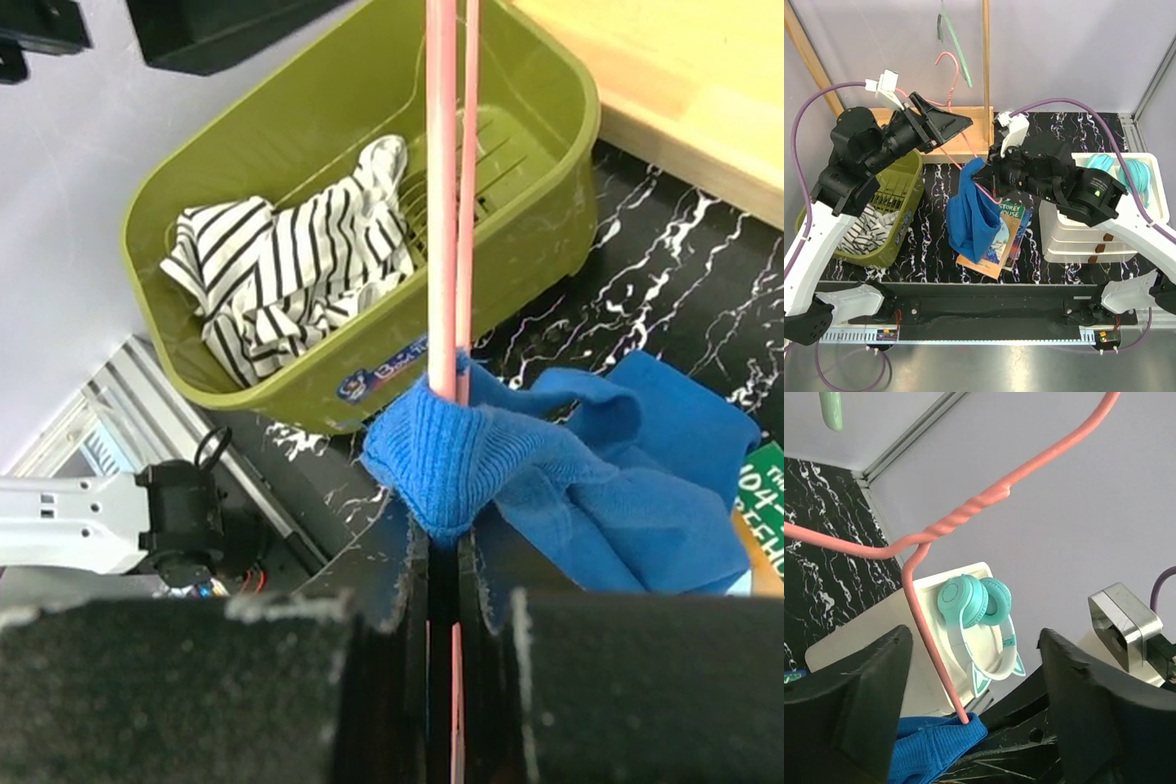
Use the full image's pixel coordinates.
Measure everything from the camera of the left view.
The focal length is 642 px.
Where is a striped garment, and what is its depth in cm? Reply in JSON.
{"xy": [300, 264], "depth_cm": 57.0}
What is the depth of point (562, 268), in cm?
54.7
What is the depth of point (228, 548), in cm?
53.7
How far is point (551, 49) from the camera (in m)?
0.461
